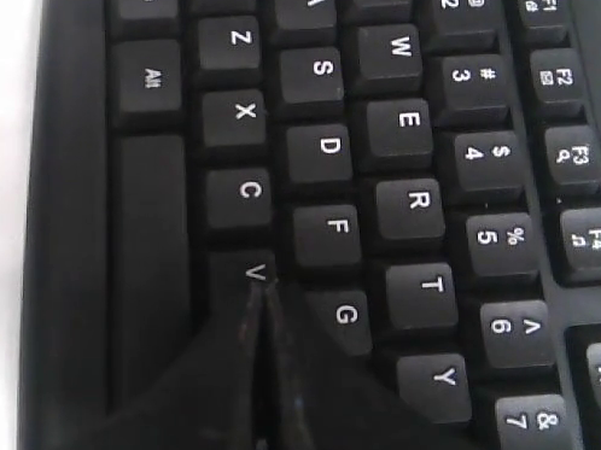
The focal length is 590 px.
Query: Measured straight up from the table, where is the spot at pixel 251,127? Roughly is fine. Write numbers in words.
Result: Two centimetres.
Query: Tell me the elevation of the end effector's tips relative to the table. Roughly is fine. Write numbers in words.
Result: Two centimetres.
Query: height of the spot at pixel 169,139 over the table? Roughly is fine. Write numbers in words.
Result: Two centimetres.
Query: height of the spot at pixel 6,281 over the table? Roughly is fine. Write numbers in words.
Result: Zero centimetres.
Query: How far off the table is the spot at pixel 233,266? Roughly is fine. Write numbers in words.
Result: Two centimetres.
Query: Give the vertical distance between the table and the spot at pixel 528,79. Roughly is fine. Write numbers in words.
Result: Two centimetres.
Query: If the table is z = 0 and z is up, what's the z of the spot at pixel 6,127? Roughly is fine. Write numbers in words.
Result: Zero centimetres.
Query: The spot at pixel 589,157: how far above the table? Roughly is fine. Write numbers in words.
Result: Two centimetres.
